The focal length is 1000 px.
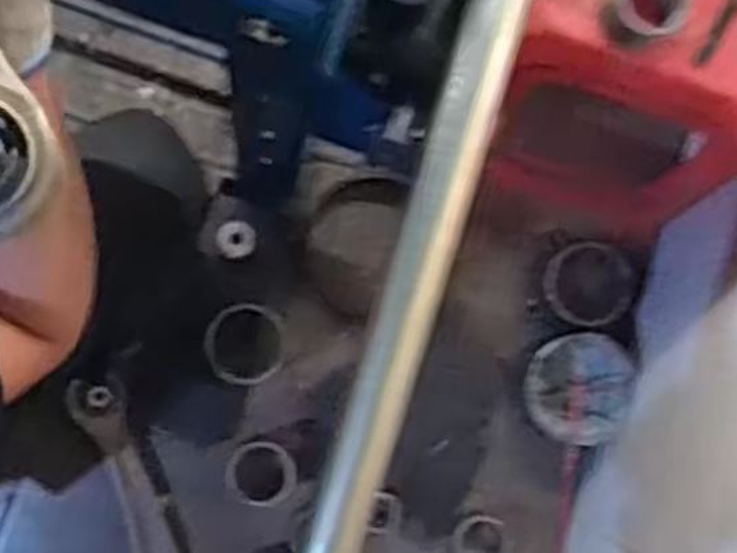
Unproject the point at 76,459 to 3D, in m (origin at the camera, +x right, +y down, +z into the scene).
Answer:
(-0.313, 0.196, 1.074)

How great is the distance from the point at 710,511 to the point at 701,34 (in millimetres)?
397

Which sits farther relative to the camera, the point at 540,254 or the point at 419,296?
the point at 540,254

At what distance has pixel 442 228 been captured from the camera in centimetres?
52.2

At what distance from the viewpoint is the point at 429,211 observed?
52.4cm

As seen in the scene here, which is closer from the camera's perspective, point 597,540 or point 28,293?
point 28,293

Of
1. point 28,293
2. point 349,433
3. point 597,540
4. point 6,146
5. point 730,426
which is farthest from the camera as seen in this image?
point 597,540

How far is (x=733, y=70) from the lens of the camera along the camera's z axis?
792 millimetres

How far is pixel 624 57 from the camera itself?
0.79 m

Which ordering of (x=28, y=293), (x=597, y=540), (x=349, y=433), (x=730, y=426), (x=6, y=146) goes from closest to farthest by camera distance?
(x=6, y=146), (x=349, y=433), (x=28, y=293), (x=730, y=426), (x=597, y=540)

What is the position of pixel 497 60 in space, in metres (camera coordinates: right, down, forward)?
(0.069, -0.115, 0.530)

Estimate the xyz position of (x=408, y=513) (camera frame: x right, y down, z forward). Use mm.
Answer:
(46, 269, 1131)

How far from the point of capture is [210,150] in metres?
1.14

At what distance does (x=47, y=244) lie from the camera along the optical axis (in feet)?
1.94

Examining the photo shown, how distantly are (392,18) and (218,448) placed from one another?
630 mm

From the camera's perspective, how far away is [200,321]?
1.11 metres

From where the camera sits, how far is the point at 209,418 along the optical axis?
113.1 cm

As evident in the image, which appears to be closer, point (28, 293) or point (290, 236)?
point (28, 293)

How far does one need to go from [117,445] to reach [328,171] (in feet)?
1.22

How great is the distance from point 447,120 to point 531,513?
0.70 metres

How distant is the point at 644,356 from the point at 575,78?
1.257 ft

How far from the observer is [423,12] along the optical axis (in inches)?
25.53

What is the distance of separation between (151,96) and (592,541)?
0.69m
